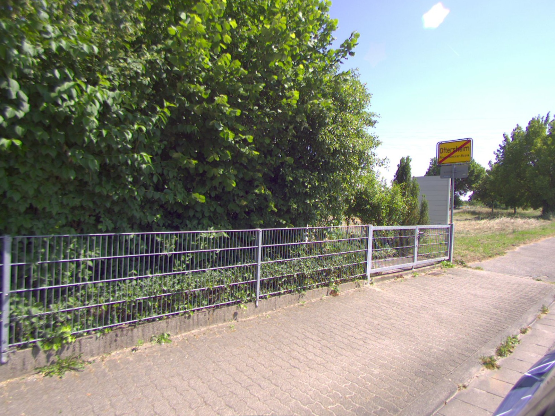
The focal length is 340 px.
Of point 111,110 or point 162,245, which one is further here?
point 162,245

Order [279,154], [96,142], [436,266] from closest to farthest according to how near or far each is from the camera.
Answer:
[96,142], [279,154], [436,266]

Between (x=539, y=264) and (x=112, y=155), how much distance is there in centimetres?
1016

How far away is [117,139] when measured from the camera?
294cm

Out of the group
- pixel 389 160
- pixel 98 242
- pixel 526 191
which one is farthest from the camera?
pixel 526 191

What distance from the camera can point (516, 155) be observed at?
47143 millimetres

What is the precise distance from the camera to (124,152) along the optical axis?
3080 mm

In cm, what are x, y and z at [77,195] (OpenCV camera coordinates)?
(-181, -11, 302)

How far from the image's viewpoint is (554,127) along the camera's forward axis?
4612 cm

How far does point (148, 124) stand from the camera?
11.2 feet

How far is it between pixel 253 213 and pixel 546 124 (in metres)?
56.7

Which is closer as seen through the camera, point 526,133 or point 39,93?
point 39,93

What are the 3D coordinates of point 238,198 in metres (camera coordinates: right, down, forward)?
(-0.53, -0.13, 4.64)

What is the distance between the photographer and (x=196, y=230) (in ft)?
13.2

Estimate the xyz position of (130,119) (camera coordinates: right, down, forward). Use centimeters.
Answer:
(-128, -74, 292)

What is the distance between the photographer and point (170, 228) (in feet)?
13.7

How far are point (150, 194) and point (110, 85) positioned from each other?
1.35 m

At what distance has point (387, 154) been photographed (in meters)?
6.00

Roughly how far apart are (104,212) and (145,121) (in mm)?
943

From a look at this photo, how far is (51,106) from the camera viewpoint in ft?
8.08

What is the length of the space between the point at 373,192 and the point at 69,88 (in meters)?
7.25

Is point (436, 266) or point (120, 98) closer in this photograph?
point (120, 98)

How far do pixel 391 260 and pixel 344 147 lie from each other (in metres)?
3.48
